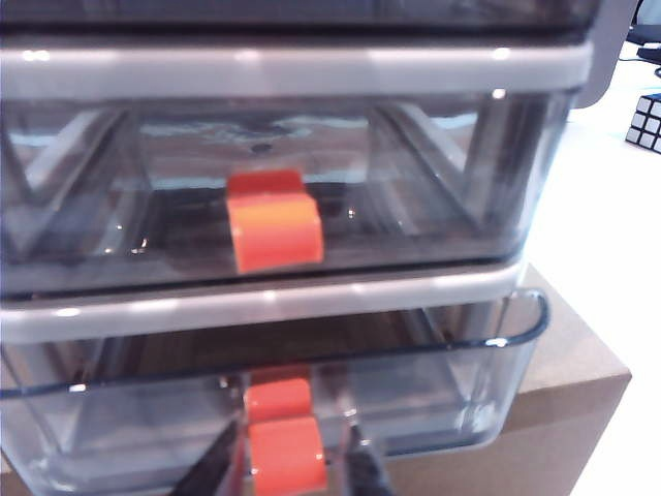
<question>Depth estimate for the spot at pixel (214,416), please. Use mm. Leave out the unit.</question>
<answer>119</answer>
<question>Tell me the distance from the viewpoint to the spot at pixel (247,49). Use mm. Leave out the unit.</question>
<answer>79</answer>
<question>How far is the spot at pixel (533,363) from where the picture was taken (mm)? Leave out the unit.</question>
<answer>168</answer>
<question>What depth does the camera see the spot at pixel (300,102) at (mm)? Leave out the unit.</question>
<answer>88</answer>
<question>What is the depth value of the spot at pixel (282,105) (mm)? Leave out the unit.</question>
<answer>87</answer>
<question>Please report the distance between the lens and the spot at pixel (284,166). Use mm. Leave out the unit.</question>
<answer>98</answer>
